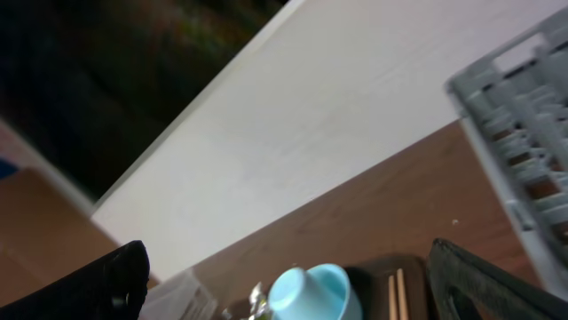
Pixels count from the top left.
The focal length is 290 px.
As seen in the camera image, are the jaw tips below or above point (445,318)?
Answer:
above
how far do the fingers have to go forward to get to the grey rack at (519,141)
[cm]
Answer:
~27.1 cm
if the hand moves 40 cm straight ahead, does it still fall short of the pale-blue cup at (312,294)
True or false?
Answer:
false
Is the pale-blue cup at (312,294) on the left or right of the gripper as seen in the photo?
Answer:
right
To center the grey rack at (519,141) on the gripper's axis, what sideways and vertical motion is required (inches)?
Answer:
11.9 in right; 2.4 in down
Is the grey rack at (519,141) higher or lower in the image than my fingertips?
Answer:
higher
